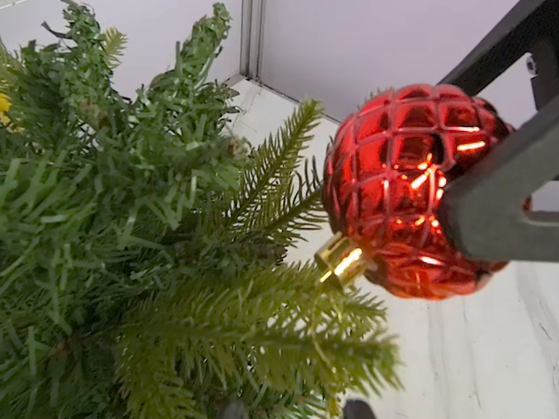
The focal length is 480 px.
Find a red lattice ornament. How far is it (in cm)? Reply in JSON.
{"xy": [425, 130], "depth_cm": 12.2}
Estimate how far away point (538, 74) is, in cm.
17.5
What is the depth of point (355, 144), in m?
0.132
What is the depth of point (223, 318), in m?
0.147
